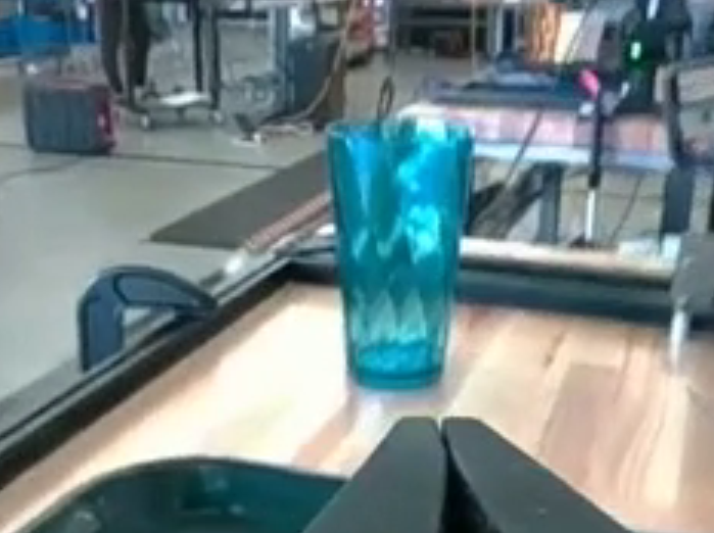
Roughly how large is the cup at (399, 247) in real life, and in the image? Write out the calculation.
Physical size ≈ 16.3 cm
Edges: (399, 120), (399, 387)
Apparent size = 387 - 120 = 267 px
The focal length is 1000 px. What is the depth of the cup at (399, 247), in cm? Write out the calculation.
Distance from the camera = focal length * physical size / apparent size = 1000 * 16.3 / 267 = 61.0 cm
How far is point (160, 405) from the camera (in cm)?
59.1
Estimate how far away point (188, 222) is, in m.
4.100
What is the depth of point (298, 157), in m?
4.966
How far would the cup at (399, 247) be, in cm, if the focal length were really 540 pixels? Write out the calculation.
Distance from the camera = focal length * physical size / apparent size = 540 * 16.3 / 267 = 33.0 cm
